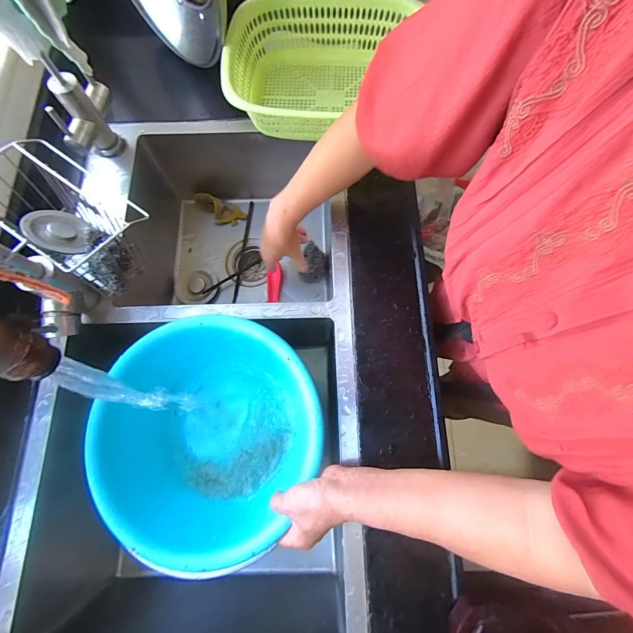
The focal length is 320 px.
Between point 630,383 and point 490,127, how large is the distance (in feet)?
0.666

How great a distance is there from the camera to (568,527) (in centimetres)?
25.0

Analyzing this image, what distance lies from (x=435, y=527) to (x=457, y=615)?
0.420 feet

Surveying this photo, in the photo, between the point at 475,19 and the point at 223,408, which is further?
the point at 223,408

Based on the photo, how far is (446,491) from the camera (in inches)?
12.38

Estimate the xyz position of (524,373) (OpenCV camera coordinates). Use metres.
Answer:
(0.179, 0.049, 0.277)

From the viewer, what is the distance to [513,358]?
0.937 ft

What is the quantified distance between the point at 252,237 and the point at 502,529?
62.4cm

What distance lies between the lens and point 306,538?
1.143 feet

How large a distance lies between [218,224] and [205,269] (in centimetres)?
11.4

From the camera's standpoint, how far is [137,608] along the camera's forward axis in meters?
0.466

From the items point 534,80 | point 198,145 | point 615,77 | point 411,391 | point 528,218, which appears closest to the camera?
point 615,77

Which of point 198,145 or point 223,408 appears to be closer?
point 223,408

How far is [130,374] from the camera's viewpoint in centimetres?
43.5

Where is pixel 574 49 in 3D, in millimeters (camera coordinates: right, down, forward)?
(136, -141, 169)

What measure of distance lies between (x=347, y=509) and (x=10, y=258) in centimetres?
44.0

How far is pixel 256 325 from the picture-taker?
1.424 feet

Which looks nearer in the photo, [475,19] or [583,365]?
[475,19]

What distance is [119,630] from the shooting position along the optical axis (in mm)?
418

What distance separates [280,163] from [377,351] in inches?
16.86

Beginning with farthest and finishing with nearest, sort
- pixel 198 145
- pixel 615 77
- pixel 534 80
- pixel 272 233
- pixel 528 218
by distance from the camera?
1. pixel 198 145
2. pixel 272 233
3. pixel 528 218
4. pixel 534 80
5. pixel 615 77

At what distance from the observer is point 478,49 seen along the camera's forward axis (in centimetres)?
20.3

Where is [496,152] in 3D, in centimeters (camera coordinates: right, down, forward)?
(13.4, -12.2, 23.9)
